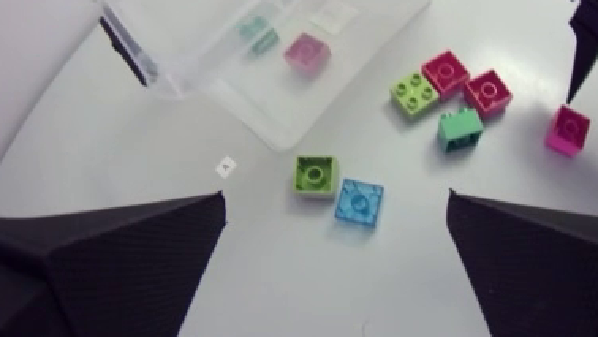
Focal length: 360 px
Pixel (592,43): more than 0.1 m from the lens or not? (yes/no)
yes
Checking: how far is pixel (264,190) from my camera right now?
It's about 0.32 m away.
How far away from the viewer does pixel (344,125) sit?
Looks like 0.31 m.
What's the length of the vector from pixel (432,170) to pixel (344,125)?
0.09 m
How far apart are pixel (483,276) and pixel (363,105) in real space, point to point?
My estimate is 0.25 m.
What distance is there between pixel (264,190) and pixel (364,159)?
My estimate is 0.09 m.
